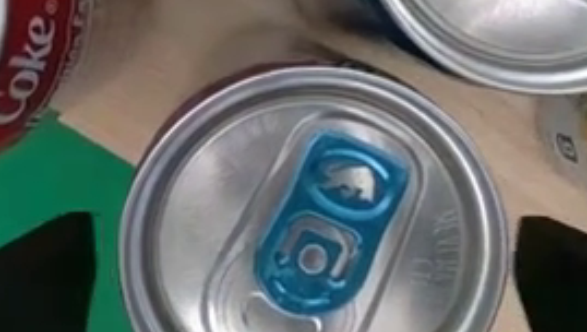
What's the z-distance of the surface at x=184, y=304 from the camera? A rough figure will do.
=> 0.10m.
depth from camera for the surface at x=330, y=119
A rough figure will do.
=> 0.09m.
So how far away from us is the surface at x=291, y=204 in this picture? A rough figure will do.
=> 0.09m.
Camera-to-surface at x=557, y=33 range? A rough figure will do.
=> 0.09m.
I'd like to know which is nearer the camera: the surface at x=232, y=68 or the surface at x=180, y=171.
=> The surface at x=180, y=171.
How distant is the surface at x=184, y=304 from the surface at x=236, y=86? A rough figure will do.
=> 0.03m.
